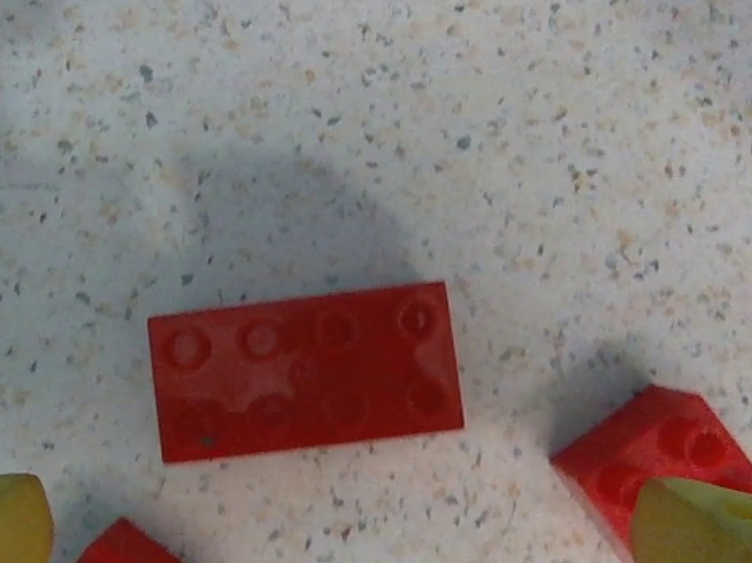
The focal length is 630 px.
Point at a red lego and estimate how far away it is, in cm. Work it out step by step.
Pixel: (346, 366)
Endpoints: (156, 391), (454, 354)
Size in the image = √((454 - 156)² + (391 - 354)²) = 300 px
Actual size ≈ 6.2 cm
Depth = focal length × actual size / size in the image = 630 × 6.2 / 300 = 13.0 cm
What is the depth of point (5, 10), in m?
0.157
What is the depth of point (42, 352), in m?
0.151
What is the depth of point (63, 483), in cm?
14.9
